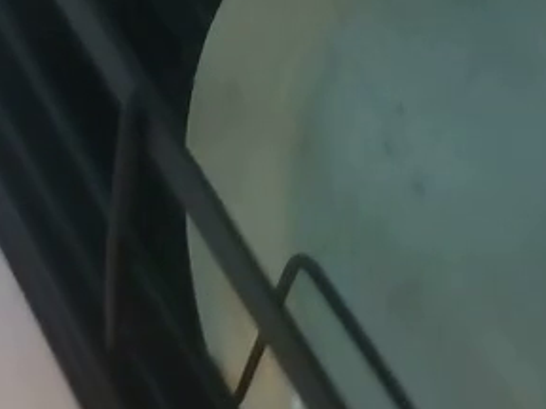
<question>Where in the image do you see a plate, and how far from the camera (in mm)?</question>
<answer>x=512, y=254, 204 millimeters</answer>
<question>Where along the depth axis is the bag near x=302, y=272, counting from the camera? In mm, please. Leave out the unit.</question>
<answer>Bag not visible</answer>
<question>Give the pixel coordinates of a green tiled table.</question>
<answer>Not in the image</answer>
